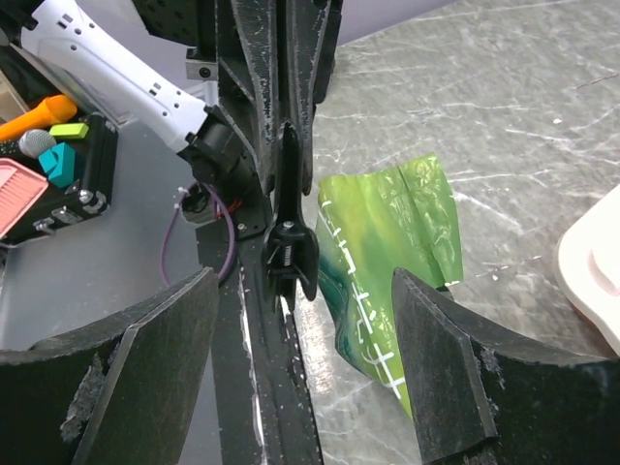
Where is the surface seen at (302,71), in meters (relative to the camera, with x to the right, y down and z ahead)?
(-0.006, -0.065, 0.156)

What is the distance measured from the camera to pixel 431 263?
0.324 m

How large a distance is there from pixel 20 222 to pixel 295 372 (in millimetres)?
535

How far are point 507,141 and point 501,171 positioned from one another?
0.173ft

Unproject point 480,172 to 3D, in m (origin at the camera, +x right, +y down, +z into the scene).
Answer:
(0.228, -0.080, 0.529)

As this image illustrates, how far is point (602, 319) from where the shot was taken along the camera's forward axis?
0.317 metres

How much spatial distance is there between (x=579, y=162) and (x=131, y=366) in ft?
1.915

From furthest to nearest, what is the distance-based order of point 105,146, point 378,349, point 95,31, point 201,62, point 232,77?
point 105,146 → point 95,31 → point 378,349 → point 201,62 → point 232,77

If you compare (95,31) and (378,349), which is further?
(95,31)

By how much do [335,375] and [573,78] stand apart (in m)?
0.548

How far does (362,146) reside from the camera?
0.601 metres

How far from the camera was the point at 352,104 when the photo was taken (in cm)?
64.9

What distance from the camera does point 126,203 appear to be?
669mm

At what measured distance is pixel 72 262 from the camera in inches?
25.19

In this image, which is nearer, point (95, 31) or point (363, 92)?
point (95, 31)

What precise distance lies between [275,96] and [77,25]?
0.387m

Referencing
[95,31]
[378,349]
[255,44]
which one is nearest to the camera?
[255,44]

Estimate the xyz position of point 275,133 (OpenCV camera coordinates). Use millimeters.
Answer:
(-17, -39, 154)

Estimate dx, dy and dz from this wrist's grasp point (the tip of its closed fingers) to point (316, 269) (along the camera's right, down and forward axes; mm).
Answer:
(5, -2, 9)

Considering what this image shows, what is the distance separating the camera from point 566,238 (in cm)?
35.3

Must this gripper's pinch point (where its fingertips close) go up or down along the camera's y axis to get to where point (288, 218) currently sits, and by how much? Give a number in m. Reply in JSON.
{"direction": "up", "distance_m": 0.023}

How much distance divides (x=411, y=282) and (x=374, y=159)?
0.480 m

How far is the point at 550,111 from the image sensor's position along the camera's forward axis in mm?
546

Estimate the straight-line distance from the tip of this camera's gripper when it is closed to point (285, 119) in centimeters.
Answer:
6.5

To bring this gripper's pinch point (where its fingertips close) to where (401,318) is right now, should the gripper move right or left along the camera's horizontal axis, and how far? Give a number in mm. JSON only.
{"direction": "right", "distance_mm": 34}

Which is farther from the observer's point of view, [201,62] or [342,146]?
[342,146]

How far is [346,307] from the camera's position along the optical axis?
1.136 ft
